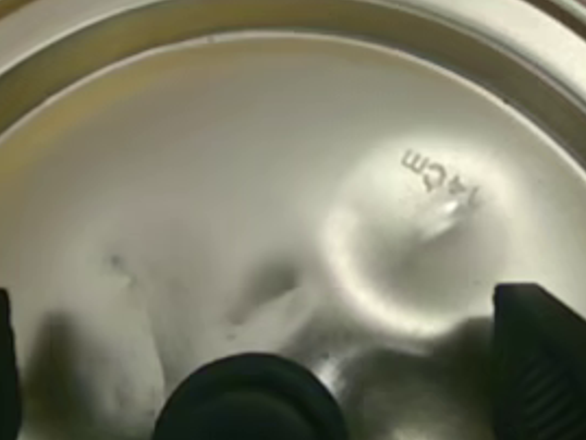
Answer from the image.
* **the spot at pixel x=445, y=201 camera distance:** 0.135 m
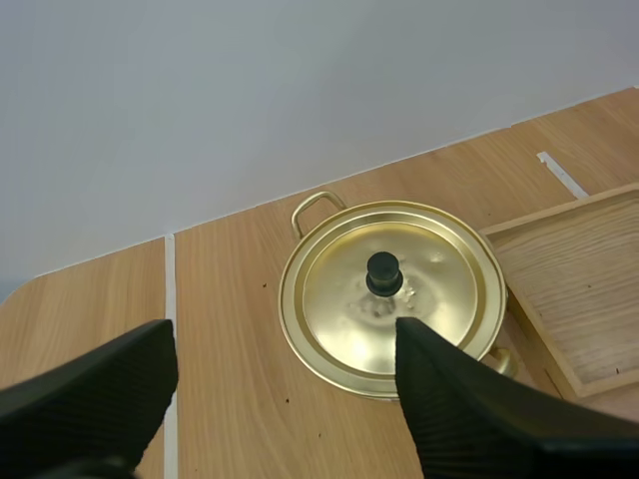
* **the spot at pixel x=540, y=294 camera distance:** 0.337 m
